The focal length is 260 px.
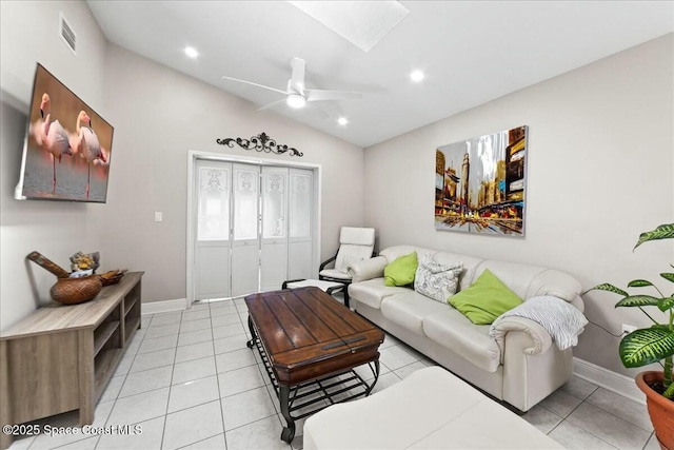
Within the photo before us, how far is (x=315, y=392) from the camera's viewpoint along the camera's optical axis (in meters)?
1.86

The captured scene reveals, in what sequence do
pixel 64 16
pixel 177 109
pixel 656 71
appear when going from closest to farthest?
1. pixel 656 71
2. pixel 64 16
3. pixel 177 109

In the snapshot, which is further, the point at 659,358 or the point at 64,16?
the point at 64,16

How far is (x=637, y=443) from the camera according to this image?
150 centimetres

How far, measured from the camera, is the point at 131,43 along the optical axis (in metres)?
3.07

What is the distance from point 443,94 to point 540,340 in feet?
7.95

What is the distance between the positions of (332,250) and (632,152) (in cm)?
370

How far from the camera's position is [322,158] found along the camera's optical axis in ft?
14.8

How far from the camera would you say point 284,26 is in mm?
2305

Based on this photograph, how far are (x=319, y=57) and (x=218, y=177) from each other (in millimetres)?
2284

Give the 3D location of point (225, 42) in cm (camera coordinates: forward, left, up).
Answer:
(271, 116, 190)

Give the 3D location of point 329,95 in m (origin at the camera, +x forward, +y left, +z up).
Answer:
(2.58, 0.08, 1.28)

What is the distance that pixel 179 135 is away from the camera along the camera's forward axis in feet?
11.5

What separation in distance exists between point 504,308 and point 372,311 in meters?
1.36

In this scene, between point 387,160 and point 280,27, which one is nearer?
point 280,27

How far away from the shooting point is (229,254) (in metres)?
4.01

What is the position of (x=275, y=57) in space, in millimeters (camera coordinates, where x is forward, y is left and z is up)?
(2732, 646, 1756)

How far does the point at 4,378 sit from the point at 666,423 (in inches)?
137

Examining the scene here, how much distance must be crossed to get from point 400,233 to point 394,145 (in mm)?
1380

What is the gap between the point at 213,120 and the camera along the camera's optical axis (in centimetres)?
369

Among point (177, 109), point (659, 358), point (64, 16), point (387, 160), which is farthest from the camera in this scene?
point (387, 160)

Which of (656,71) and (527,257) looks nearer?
(656,71)

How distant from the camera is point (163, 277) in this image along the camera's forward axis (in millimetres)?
3453
